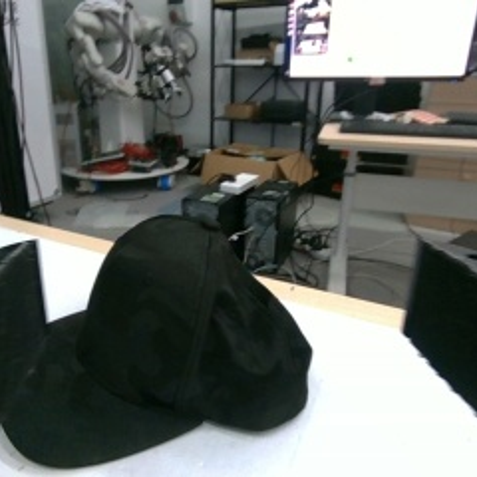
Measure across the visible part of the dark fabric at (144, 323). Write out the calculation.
True size ≈ 14.9 cm
Opposite edges: (127, 235), (167, 438)
Apparent size = √((167 − 127)² + (438 − 235)²) = 207 px
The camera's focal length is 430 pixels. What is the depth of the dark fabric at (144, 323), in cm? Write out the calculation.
Distance = focal length × true size / apparent size = 430 × 14.9 / 207 = 31.0 cm
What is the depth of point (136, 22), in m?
3.089
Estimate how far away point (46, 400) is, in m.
0.309
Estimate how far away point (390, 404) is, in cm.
31.9
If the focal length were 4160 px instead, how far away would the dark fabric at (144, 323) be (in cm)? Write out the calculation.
Distance = focal length × true size / apparent size = 4160 × 14.9 / 207 = 299.4 cm
